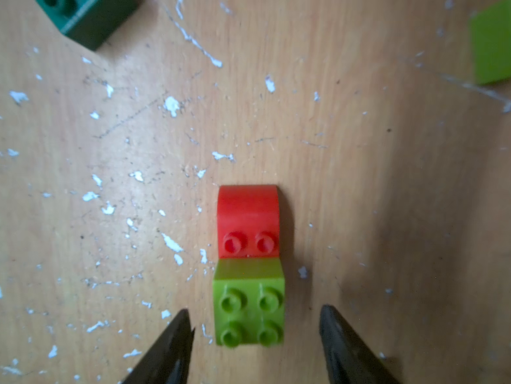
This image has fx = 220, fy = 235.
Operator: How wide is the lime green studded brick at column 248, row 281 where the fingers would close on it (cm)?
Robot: 3.1
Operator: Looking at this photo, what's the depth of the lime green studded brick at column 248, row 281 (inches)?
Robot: 3.7
